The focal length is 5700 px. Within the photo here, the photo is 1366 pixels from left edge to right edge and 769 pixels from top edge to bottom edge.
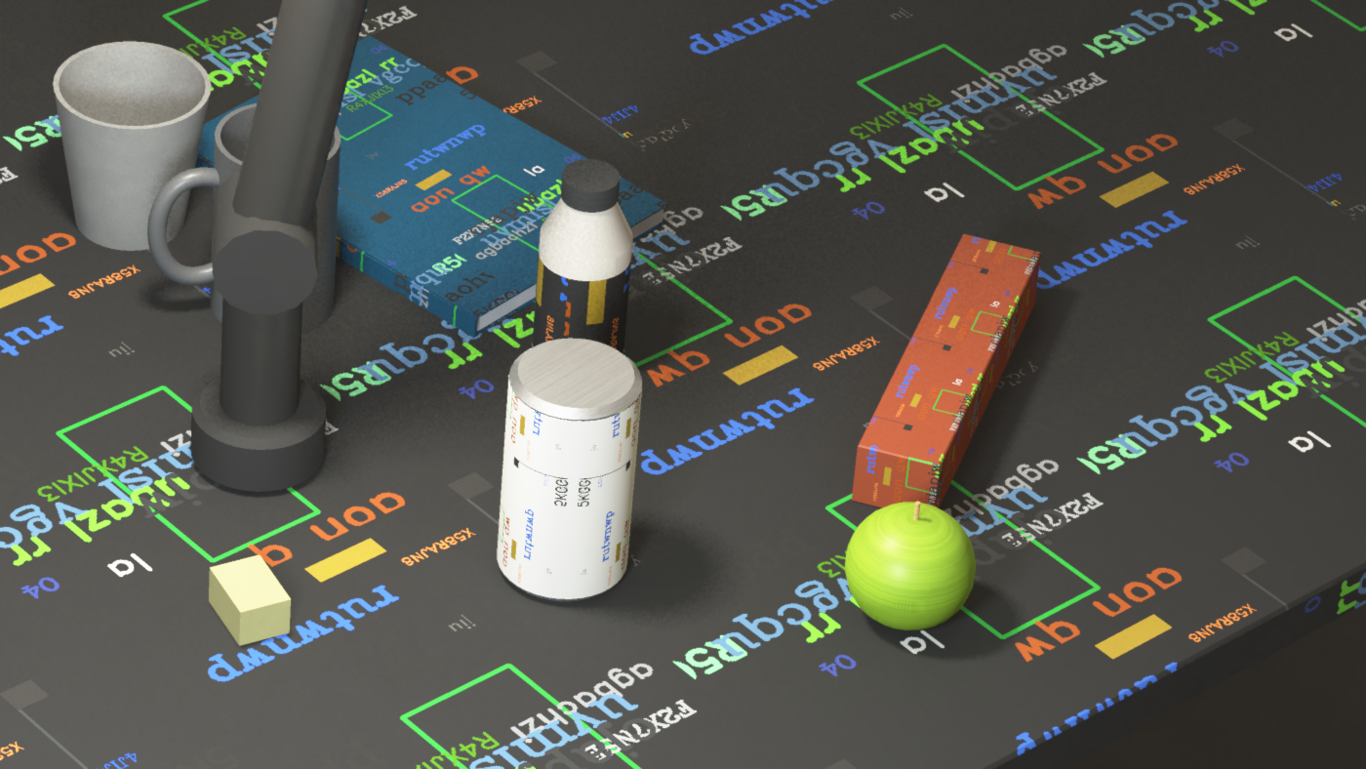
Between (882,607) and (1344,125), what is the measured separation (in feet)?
1.879

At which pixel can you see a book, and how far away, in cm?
[445,190], 312.8 cm

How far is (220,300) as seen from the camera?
119.25 inches

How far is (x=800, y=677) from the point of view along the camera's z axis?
2.833 m

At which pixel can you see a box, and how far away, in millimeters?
[946,375], 2984 millimeters

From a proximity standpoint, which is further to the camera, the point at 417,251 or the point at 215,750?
the point at 417,251

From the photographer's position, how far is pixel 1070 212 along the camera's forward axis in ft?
10.425

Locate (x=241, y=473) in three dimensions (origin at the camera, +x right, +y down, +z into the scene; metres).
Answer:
(-0.225, 0.046, 2.909)

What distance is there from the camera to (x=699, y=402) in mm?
3010

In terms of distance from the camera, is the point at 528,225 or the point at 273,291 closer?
the point at 273,291

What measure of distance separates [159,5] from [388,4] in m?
0.132

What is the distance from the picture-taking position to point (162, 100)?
3.098 meters

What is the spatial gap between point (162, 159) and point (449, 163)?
0.183 meters

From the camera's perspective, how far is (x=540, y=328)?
2.998 m

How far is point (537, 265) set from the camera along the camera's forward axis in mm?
3077

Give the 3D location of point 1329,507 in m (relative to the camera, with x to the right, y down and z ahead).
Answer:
(0.338, 0.064, 2.976)

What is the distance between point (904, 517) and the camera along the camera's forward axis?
284.5 cm

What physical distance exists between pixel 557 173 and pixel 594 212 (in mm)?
202

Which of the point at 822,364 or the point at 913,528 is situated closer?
the point at 913,528
